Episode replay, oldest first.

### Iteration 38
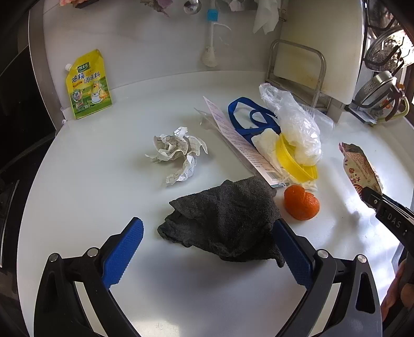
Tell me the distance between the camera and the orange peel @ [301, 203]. Roughly 14.1 centimetres from the viewpoint.

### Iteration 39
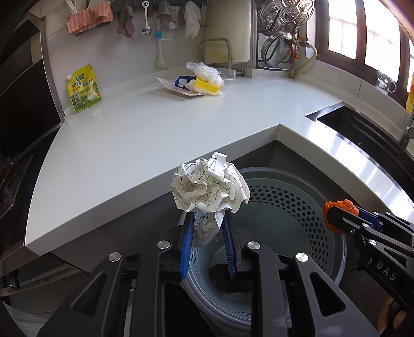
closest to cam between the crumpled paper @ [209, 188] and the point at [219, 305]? The crumpled paper @ [209, 188] is nearer.
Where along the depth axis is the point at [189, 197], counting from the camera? About 10.6 centimetres from the camera.
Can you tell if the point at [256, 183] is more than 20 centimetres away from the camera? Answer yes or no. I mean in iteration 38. no
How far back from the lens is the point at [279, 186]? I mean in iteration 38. Looks like 18.3 centimetres.

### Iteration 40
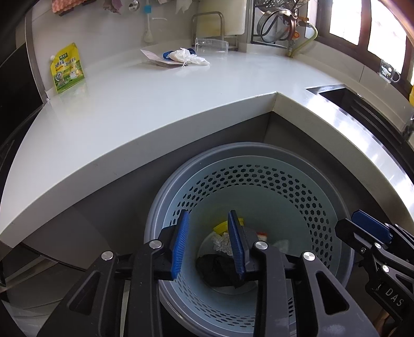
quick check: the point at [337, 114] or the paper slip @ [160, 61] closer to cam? That's the point at [337, 114].
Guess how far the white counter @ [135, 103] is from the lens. That's 18.9 centimetres.
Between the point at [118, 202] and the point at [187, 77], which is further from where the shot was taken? I'd go with the point at [187, 77].
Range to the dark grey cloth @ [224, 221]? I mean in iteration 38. Depth: 12.5 centimetres.
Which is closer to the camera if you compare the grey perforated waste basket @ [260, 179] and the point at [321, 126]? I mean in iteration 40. The point at [321, 126], by the look of it.
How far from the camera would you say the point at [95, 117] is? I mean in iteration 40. 17.4 centimetres from the camera.
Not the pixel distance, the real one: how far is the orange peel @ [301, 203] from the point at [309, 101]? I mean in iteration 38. Around 32.7 centimetres.
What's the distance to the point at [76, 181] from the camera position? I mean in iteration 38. 19.1 centimetres.
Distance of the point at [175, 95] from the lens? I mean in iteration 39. Roughly 40.4 centimetres from the viewpoint.
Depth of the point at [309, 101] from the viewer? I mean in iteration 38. It's roughly 32.6 centimetres from the lens.
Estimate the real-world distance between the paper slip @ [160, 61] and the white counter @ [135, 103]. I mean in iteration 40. Close to 20.2 centimetres.
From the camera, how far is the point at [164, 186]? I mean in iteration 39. The depth is 20.1 centimetres.
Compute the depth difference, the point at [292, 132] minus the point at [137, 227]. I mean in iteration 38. 6.6 centimetres behind.
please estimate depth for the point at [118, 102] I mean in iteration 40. Its depth is about 19.6 centimetres.
